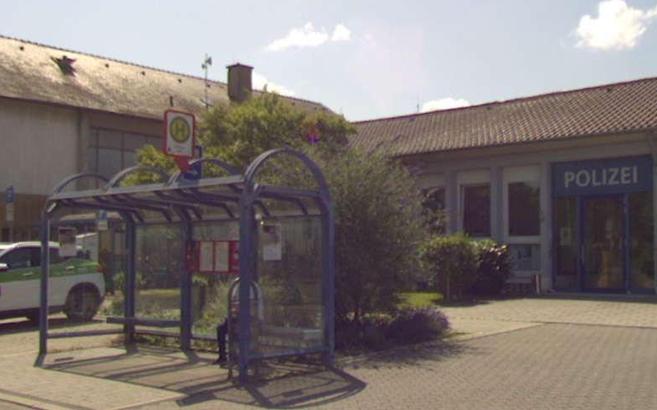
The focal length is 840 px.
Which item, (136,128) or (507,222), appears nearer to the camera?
(507,222)

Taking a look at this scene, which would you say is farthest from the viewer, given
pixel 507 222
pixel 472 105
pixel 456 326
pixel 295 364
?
pixel 472 105

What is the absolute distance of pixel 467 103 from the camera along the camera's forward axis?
30197mm

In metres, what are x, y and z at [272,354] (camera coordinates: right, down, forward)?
(-0.66, 1.70, 9.81)

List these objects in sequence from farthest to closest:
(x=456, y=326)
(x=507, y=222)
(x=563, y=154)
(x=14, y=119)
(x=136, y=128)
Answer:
(x=136, y=128)
(x=14, y=119)
(x=507, y=222)
(x=563, y=154)
(x=456, y=326)

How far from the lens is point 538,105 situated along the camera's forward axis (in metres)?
26.4

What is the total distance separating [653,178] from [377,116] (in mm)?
13466

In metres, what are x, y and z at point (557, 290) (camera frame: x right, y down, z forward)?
(6.01, 2.21, 22.06)

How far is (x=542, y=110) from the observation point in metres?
25.6

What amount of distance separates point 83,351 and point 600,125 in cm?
1462

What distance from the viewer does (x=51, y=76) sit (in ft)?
120

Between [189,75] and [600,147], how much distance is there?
29.8 meters

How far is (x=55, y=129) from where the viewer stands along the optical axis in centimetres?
3412

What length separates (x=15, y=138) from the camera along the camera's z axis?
1293 inches

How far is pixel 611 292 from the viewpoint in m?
21.2

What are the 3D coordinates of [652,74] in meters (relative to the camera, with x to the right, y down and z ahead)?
(9.91, -3.87, 25.93)

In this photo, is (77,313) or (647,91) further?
(647,91)

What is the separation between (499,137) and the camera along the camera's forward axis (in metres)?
23.4

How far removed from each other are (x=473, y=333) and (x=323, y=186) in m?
3.47

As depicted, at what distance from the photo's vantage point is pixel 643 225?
25.1 metres

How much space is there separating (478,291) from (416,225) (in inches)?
327

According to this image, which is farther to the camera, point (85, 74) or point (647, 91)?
point (85, 74)

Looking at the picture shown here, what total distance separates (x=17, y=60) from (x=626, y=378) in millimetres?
33380
